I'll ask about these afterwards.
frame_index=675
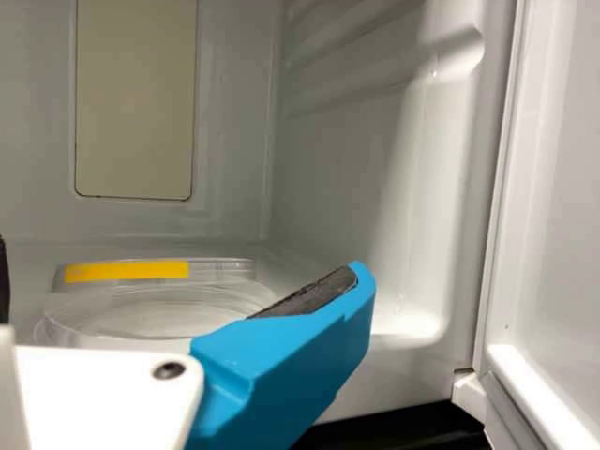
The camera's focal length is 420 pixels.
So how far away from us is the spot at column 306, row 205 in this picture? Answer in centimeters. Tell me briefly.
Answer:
I'd say 35.8 cm.
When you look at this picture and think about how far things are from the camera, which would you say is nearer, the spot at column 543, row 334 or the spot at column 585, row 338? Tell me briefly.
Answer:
The spot at column 585, row 338, I think.
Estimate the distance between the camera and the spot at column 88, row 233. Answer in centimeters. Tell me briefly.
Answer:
Approximately 38.1 cm.
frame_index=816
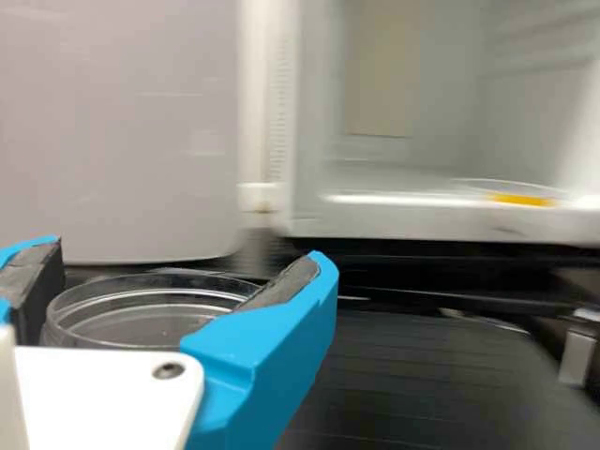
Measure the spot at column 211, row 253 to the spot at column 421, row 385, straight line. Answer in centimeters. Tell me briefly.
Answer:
It's about 21.2 cm.
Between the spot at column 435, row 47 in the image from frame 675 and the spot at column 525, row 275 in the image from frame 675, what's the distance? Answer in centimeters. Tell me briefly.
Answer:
It's about 12.2 cm.
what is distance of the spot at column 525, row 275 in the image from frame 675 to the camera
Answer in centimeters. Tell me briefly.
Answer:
15.4 cm.
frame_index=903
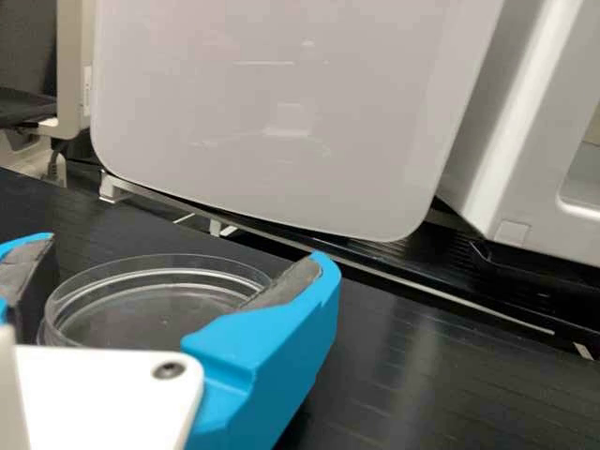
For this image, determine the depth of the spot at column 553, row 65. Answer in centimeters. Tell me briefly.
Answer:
Estimated at 25.1 cm.
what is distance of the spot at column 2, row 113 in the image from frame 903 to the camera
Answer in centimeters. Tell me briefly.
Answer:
About 38.7 cm from the camera.
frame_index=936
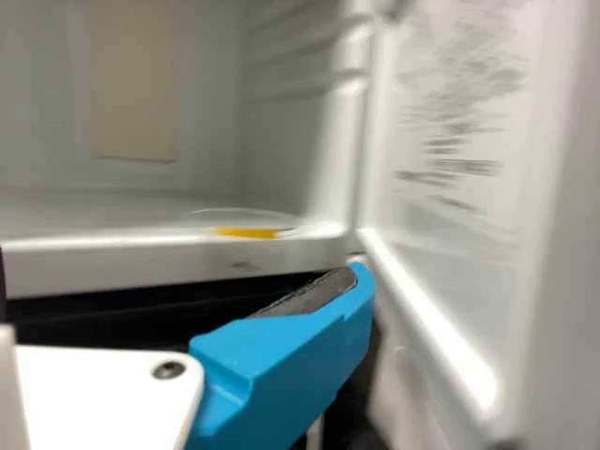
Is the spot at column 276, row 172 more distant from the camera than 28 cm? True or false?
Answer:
True
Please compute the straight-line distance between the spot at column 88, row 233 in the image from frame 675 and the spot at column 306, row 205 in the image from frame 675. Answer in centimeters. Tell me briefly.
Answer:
19.9 cm or so.
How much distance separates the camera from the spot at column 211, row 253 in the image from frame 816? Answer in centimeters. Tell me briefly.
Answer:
The depth is 37.5 cm.
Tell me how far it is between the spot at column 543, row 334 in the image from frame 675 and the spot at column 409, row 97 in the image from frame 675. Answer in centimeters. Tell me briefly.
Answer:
About 13.9 cm.
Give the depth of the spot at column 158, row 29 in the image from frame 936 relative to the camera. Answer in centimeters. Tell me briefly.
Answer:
Approximately 50.8 cm.
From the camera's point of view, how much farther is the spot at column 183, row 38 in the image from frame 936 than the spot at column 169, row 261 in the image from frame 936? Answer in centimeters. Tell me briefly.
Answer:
The gap is 22.3 cm.
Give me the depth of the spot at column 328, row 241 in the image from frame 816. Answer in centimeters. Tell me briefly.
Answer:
Roughly 35.3 cm from the viewpoint.
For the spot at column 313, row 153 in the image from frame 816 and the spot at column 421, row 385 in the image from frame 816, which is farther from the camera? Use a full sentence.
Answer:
The spot at column 313, row 153 in the image from frame 816 is farther.
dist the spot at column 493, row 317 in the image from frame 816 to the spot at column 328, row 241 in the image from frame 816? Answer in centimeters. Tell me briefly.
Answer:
They're about 15.0 cm apart.
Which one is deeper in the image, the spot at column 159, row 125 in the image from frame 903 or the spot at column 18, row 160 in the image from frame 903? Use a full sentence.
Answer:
That's the spot at column 18, row 160 in the image from frame 903.
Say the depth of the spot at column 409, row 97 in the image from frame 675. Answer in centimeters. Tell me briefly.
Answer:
23.0 cm or so.
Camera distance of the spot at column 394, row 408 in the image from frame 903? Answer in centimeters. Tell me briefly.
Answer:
It's about 18.2 cm away.
